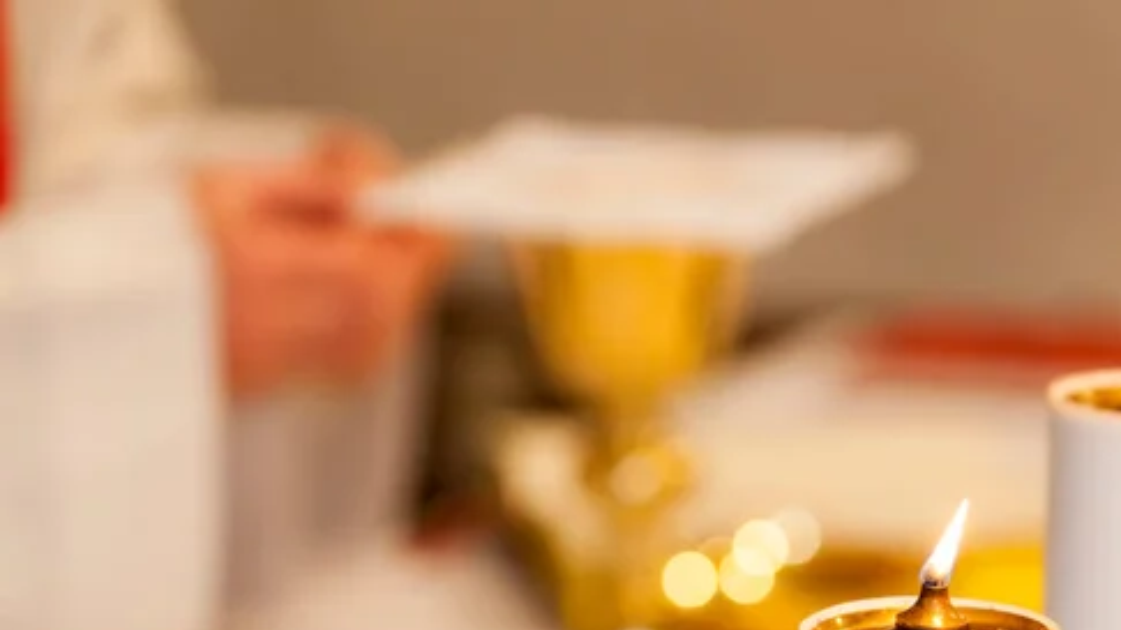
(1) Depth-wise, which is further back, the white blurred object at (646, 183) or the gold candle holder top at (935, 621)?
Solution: white blurred object
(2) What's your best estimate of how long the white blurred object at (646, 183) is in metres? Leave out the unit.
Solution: 0.19
